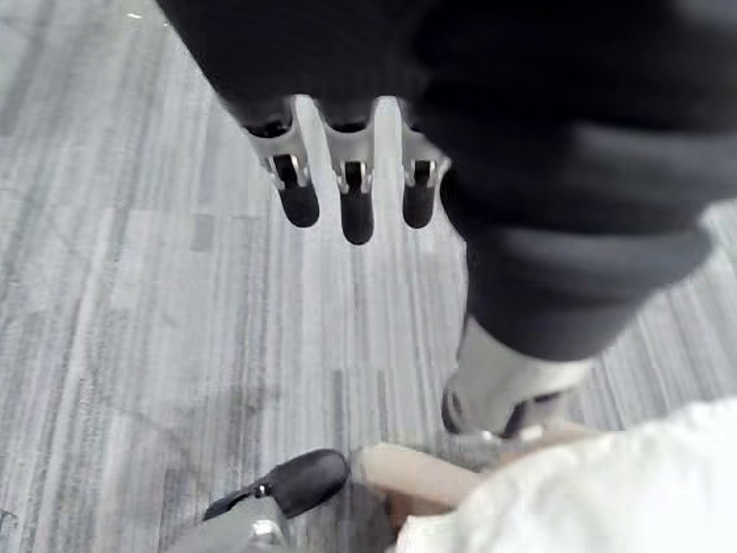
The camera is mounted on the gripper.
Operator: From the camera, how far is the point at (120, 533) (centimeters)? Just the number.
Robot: 50.2
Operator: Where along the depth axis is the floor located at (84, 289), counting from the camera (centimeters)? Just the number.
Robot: 62.3
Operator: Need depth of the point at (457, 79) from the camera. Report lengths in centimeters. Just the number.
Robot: 5.2
